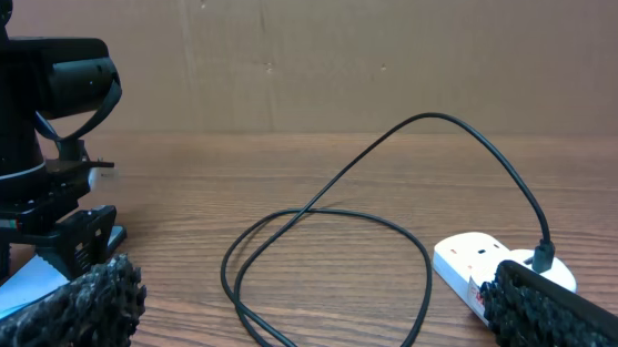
Say how far the tool tip is from the black plug. Use inches. A rough figure will do.
Answer:
9
